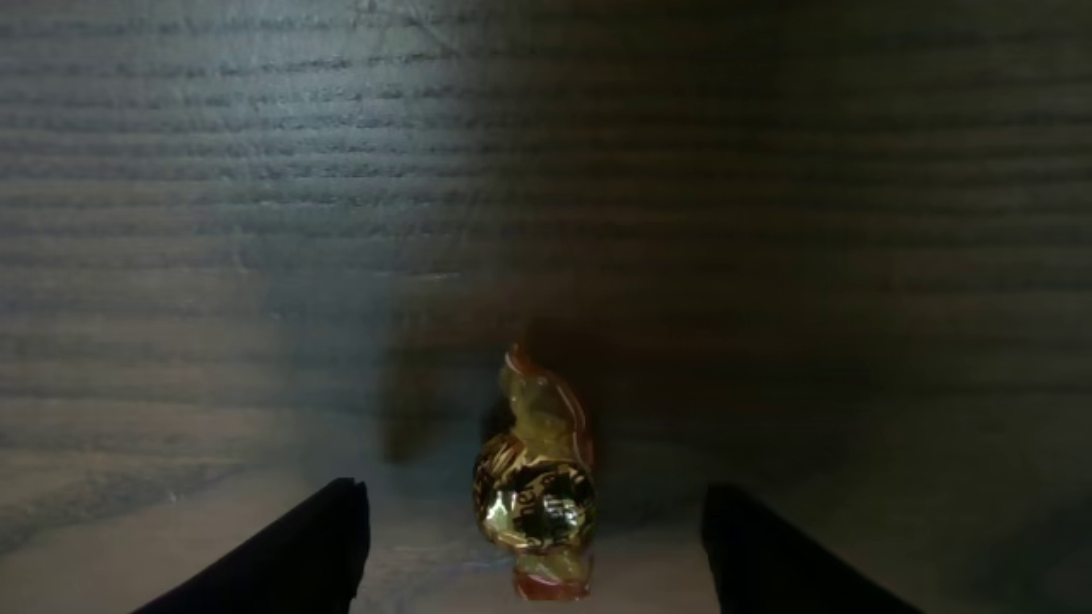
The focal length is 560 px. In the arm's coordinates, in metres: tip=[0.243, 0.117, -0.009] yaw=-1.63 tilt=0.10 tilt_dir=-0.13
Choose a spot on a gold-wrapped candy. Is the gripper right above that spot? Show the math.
Gold-wrapped candy: at (536, 483)
Going straight down, the gripper lands at: (544, 483)
Gap right in the image ≈ -0.001 m
Gap up in the image ≈ 0.005 m
Image right, in the arm's axes = (cos(yaw), sin(yaw)) = (cos(-1.63), sin(-1.63)) = (-0.059, -0.998)
Image up, in the arm's axes = (-sin(yaw), cos(yaw)) = (0.998, -0.059)
Move = gap right × image right + gap up × image up = -0.001 × (-0.059, -0.998) + 0.005 × (0.998, -0.059) = (0.005, 0.001) m
New position = tip + move = (0.243, 0.117) + (0.005, 0.001) = (0.248, 0.118) m
Distance to move = √(0.005² + 0.001²) = 0.005 m
Lined up (within 0.02 m)? 0.005 < 0.02, so yes
